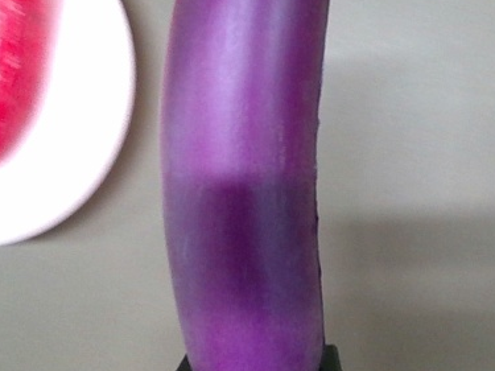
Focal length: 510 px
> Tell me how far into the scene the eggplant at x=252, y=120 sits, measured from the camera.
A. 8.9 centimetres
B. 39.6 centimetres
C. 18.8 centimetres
A. 8.9 centimetres
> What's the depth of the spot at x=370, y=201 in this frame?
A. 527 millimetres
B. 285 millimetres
B. 285 millimetres
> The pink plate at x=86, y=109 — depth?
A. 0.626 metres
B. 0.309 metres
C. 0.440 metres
B. 0.309 metres
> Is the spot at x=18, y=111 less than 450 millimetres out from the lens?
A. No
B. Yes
B. Yes
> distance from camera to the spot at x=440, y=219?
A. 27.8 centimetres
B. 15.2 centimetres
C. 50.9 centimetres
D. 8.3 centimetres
A. 27.8 centimetres
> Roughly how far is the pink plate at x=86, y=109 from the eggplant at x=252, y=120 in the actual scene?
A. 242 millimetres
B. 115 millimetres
A. 242 millimetres
